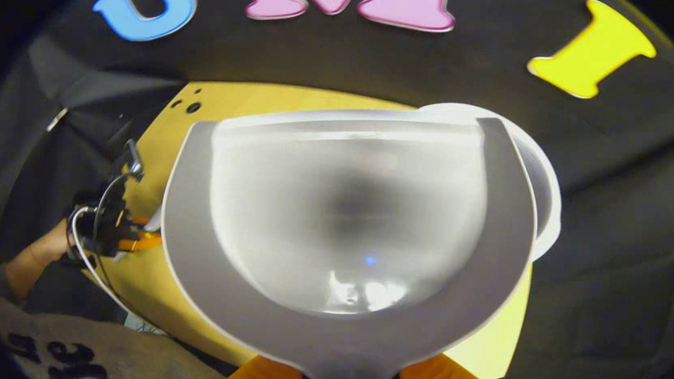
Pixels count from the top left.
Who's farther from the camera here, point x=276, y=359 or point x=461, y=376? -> Point x=276, y=359
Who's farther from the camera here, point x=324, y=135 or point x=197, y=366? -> Point x=197, y=366
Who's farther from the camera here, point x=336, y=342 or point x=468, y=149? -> Point x=468, y=149
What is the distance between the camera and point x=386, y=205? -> ~0.157 metres
